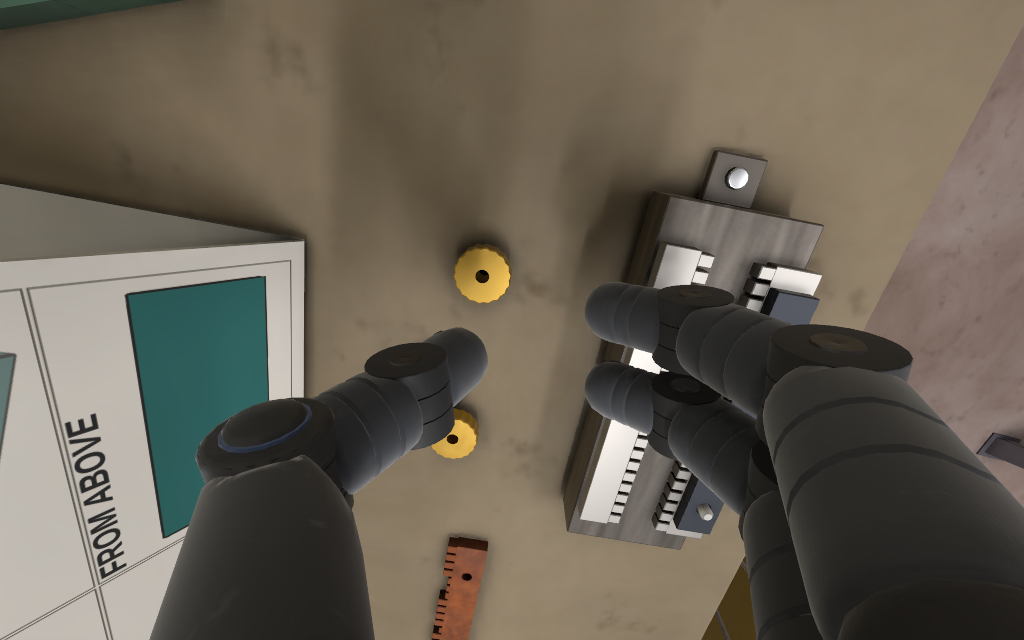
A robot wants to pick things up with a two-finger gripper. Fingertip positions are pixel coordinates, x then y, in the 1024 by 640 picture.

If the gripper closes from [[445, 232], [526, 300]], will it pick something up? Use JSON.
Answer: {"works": true}

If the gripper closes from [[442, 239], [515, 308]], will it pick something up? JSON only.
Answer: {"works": true}

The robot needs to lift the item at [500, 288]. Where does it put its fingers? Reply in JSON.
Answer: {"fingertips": [[437, 252], [530, 286]]}

